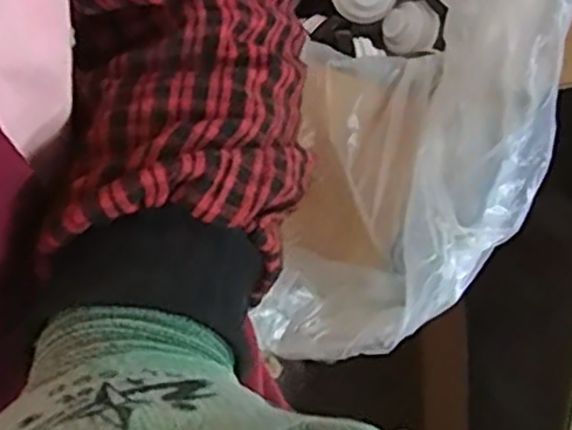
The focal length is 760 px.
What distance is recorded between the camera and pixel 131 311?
240 mm

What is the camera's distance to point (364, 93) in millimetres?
713

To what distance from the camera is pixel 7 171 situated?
258mm

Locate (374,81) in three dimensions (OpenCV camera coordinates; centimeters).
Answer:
(8.6, -12.9, 71.5)

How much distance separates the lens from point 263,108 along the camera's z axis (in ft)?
1.001

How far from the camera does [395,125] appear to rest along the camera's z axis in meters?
0.697

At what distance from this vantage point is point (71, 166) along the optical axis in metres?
0.293

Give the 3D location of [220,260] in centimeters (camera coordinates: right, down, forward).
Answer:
(-2.2, 1.5, 26.7)

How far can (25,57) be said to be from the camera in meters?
0.259

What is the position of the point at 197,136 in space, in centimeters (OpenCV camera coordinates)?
(-3.2, -3.0, 28.0)

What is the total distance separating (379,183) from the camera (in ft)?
2.258

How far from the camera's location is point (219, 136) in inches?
11.24
